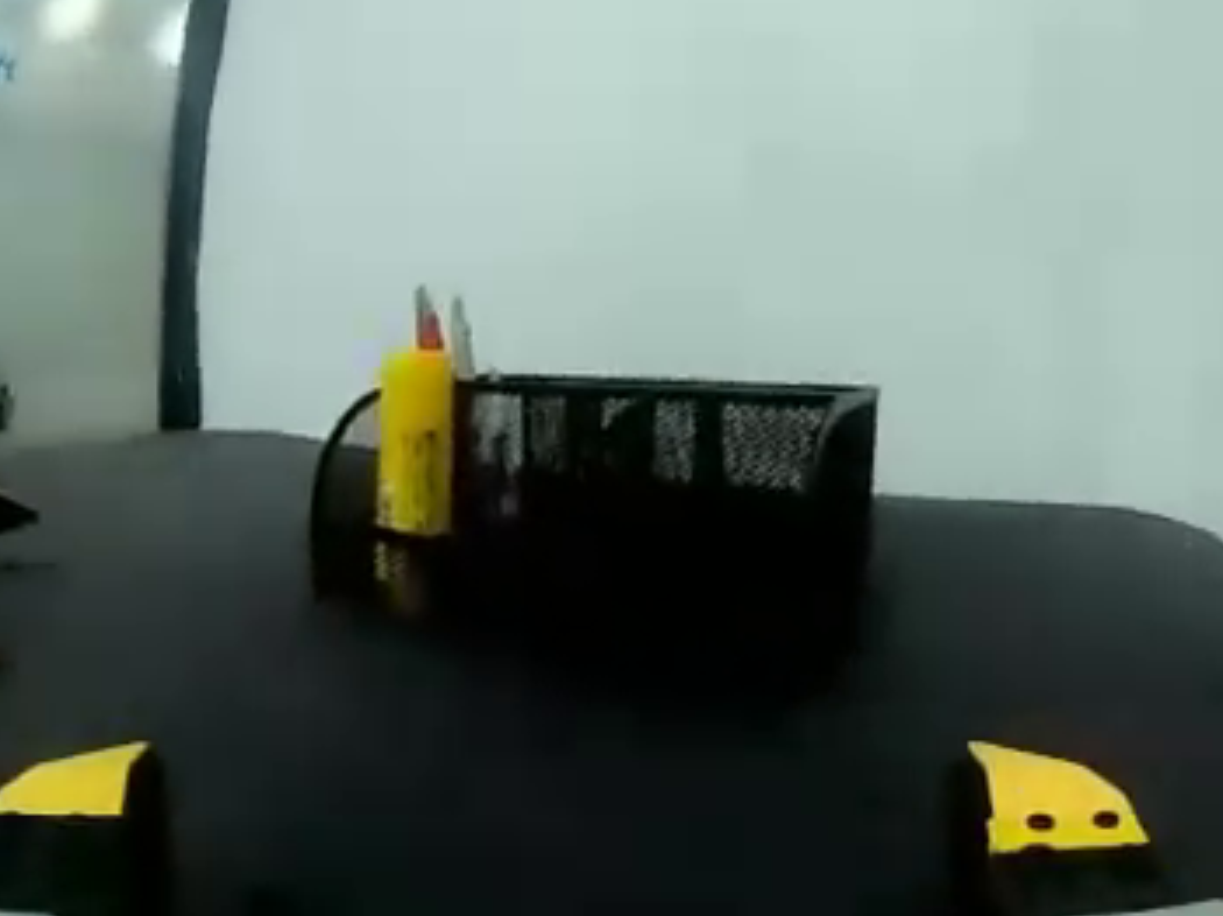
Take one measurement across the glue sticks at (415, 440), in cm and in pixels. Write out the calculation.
Real size ≈ 9.0 cm
Edges: (413, 536), (418, 344)
Size in pixels = √((418 - 413)² + (536 - 344)²) = 192 px
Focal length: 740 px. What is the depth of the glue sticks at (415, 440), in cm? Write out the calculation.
Depth = focal length × real size / size in pixels = 740 × 9.0 / 192 = 34.7 cm
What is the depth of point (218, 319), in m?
1.032
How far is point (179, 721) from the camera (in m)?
0.199
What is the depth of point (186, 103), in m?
1.014
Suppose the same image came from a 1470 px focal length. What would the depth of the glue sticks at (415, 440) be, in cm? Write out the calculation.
Depth = focal length × real size / size in pixels = 1470 × 9.0 / 192 = 68.9 cm
